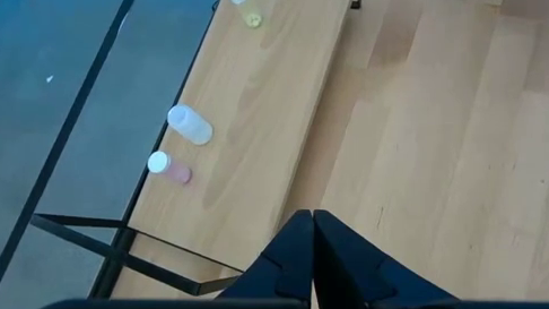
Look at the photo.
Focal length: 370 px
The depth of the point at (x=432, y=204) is 427 mm.
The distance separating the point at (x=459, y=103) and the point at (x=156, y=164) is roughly 378 mm.
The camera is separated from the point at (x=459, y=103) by 456 mm.
